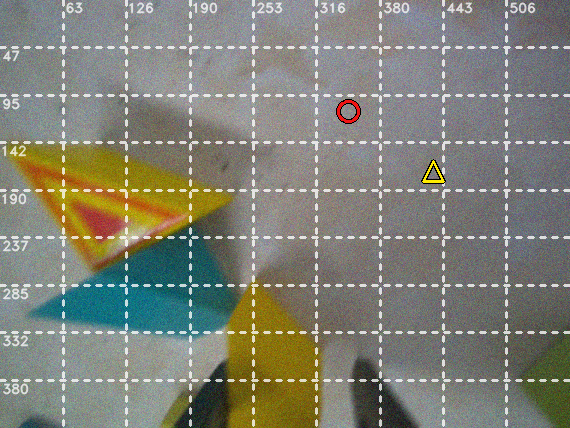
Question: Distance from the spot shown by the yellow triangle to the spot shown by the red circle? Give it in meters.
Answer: 0.033

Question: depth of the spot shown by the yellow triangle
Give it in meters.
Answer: 0.078

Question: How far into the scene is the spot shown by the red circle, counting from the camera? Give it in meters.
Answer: 0.079

